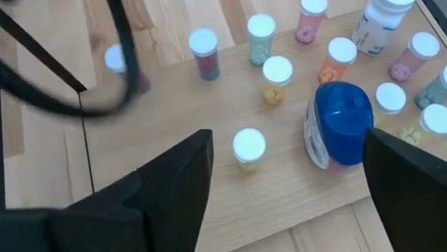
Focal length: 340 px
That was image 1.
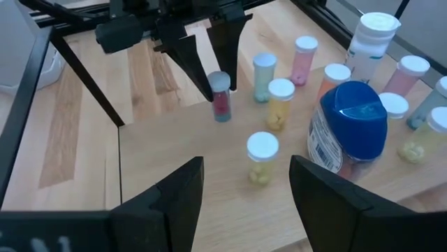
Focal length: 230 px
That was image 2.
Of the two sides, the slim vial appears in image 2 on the right.
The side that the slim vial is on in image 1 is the right.
